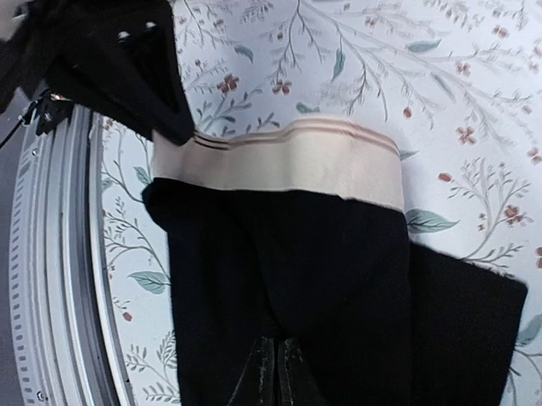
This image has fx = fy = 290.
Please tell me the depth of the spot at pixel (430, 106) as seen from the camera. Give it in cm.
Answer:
~16.5cm
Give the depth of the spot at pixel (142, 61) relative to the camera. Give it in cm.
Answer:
~13.5cm
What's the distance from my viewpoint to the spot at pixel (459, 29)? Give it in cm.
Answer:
~18.0cm
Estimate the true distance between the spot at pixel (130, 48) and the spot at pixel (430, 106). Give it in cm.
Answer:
~18.4cm
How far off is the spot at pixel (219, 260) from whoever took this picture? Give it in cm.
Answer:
~15.2cm
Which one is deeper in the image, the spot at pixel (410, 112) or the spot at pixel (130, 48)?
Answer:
The spot at pixel (410, 112)
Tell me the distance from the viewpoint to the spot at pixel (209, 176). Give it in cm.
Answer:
~16.6cm
